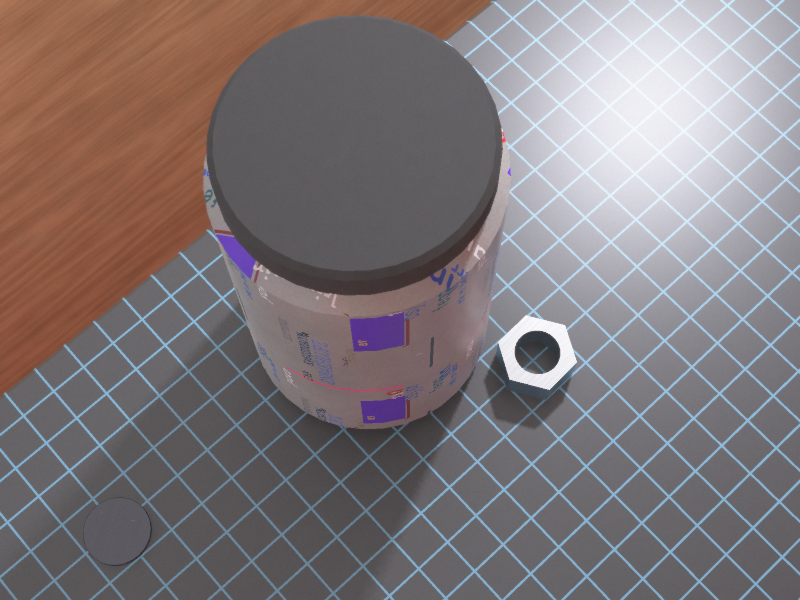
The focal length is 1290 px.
Distance from camera: which is greater, the jar @ 360,214 or the coin @ 117,531?
coin

Checking: how far is the nut @ 549,339 from the coin @ 117,531, in cm? A rough figure will do. Number only.
17

I'd like the distance from the camera to point 327,73. (in cm) A rough figure will do. Number only.
36

What distance separates the nut @ 549,339 from the camera, in cm? A rough figure will do. Number only.
48

what is distance of point 291,387 to the camera
(in cm) A rough figure will do. Number only.
45

Which one is more in the foreground, point 442,165 or point 641,515?
point 442,165

point 726,232 vs point 316,186, which is further away
point 726,232

depth from camera for point 337,539
(in cm) A rough figure will do. Number only.
46

